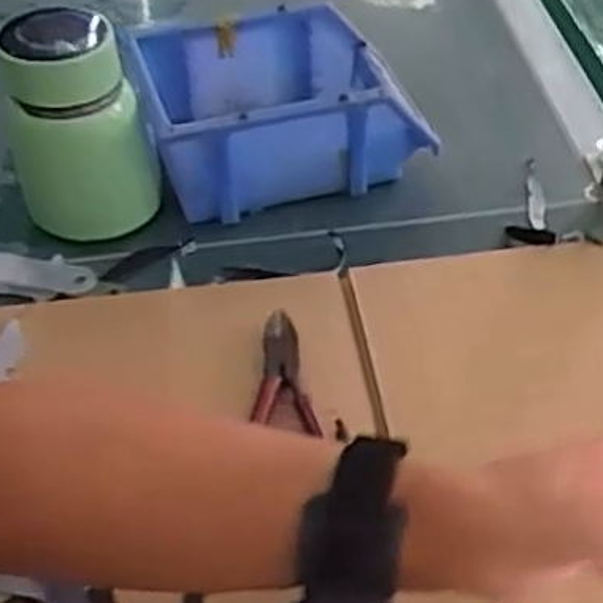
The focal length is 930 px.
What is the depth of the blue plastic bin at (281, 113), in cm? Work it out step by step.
Edges: (159, 158), (412, 100)
Real size ≈ 17.2 cm
Apparent size = √((412 - 159)² + (158 - 100)²) = 260 px
Distance = focal length · real size / apparent size = 930 · 17.2 / 260 = 61.5 cm
